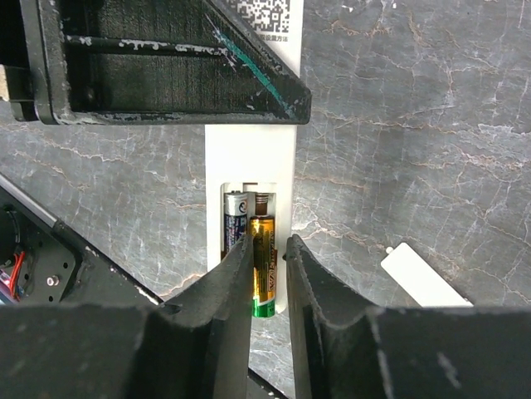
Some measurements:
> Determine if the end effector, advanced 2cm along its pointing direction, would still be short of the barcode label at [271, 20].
Yes.
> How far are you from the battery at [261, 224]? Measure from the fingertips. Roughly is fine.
0.01m.
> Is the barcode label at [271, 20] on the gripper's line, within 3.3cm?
No.
